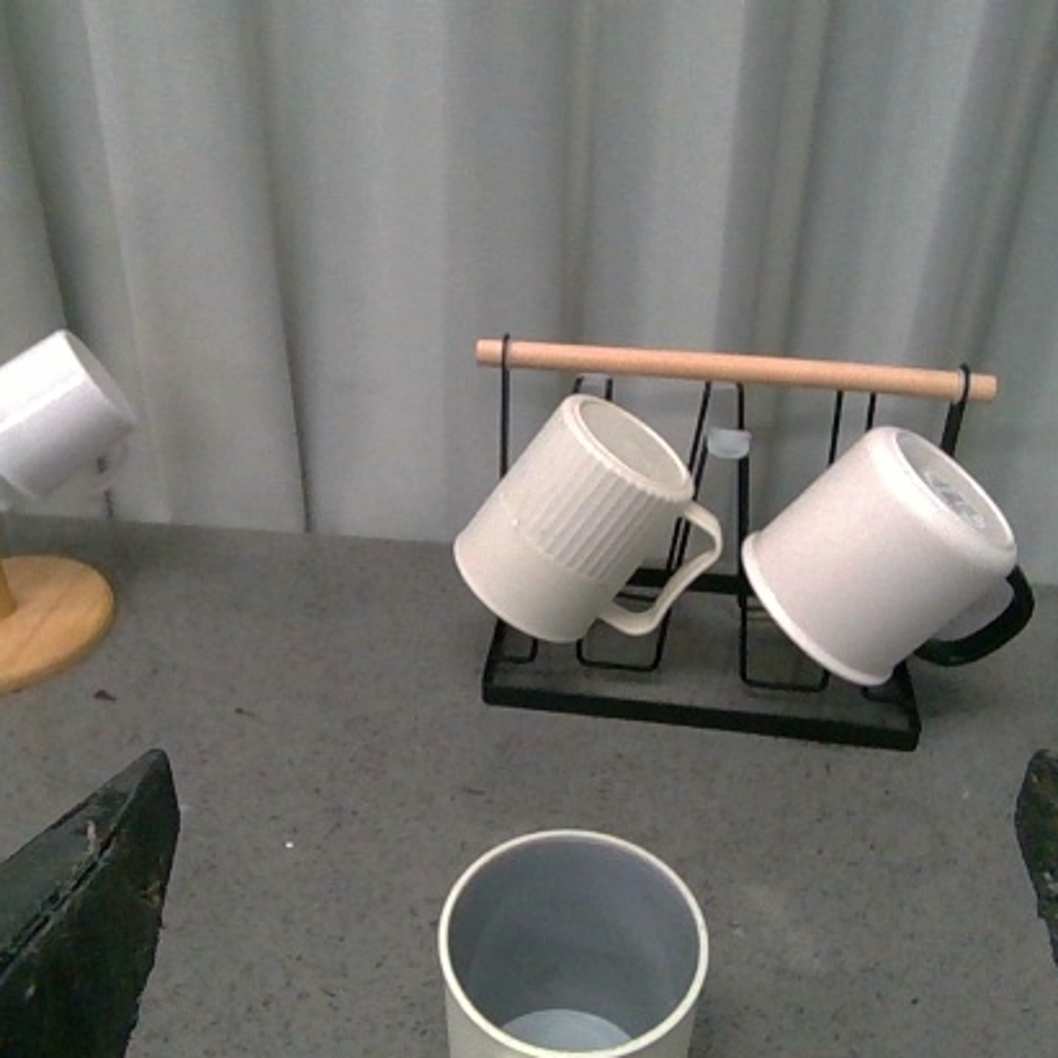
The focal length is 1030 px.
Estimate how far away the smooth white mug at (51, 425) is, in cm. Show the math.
True span ≈ 6.5 cm
Endpoints: (11, 361), (79, 470)
Span in the image = √((79 − 11)² + (470 − 361)²) = 128 px
Distance from the camera = focal length × true span / span in the image = 1030 × 6.5 / 128 = 52.3 cm
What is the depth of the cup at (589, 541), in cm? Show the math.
True span ≈ 11.1 cm
Endpoints: (521, 628), (665, 446)
Span in the image = √((665 − 521)² + (628 − 446)²) = 232 px
Distance from the camera = focal length × true span / span in the image = 1030 × 11.1 / 232 = 49.3 cm
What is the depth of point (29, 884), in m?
0.08
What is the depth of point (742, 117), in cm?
53.9
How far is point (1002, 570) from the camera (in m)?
0.44
